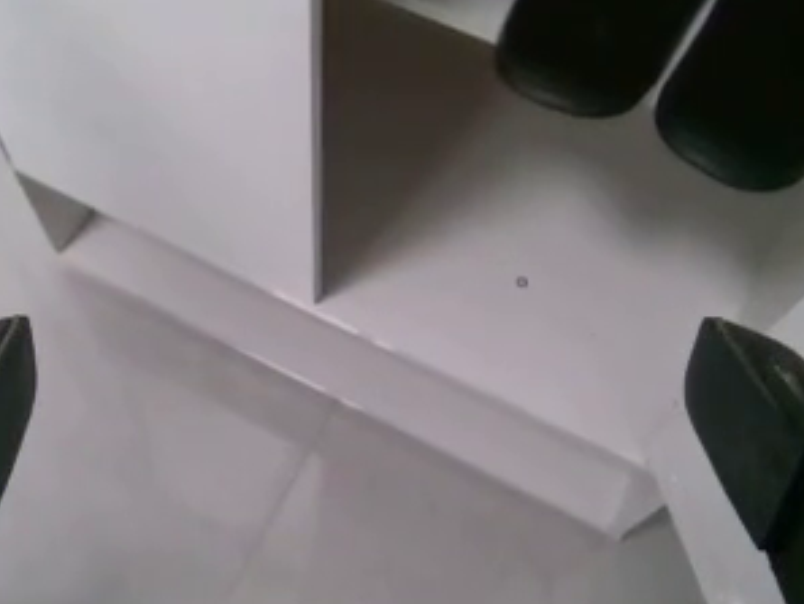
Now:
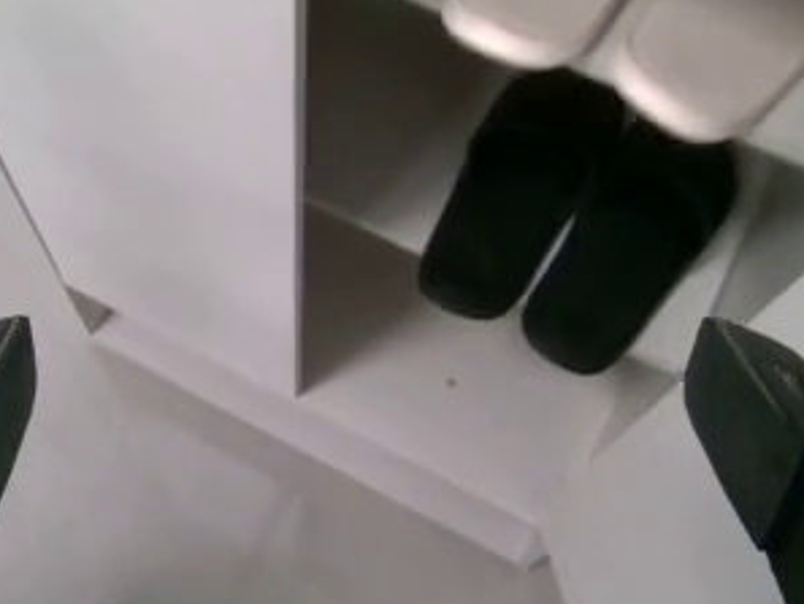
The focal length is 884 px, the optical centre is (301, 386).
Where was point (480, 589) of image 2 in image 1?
[559, 566]
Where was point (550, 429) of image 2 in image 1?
[657, 341]
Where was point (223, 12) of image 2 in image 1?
out of view
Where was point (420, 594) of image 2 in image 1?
[480, 574]
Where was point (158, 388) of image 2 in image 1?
[141, 318]
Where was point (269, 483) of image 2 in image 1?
[281, 434]
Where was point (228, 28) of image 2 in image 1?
out of view
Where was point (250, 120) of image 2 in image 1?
out of view
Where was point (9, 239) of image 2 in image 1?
out of view
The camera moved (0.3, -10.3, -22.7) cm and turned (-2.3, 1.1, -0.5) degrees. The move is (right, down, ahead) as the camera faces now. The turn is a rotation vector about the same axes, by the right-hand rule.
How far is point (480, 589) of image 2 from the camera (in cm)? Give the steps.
Match in image 1: (559, 566)
Lens distortion: small
Corrected for the turn = (559, 566) rotated by (2.3, -1.1, 0.5) degrees = (537, 531)
Disparity in y = 531 - 589 = -58 px
Pixels from centre = 531 - 386 = 145 px
Depth = (focal length * move down - pixels from centre * move ahead) / disparity = (884 * (-10.3) - 145 * (-22.7)) / (-58) = (-9105.2 - (-3291.5)) / (-58) = -5813.7 / (-58) = 100.2 cm
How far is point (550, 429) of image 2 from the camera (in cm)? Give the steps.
Match in image 1: (657, 341)
Lens distortion: small
Corrected for the turn = (657, 341) rotated by (2.3, -1.1, 0.5) degrees = (639, 309)
Disparity in y = 309 - 429 = -120 px
Pixels from centre = 309 - 386 = -77 px
Depth = (focal length * move down - pixels from centre * move ahead) / disparity = (884 * (-10.3) - (-77) * (-22.7)) / (-120) = (-9105.2 - 1747.9) / (-120) = -10853.1 / (-120) = 90.4 cm
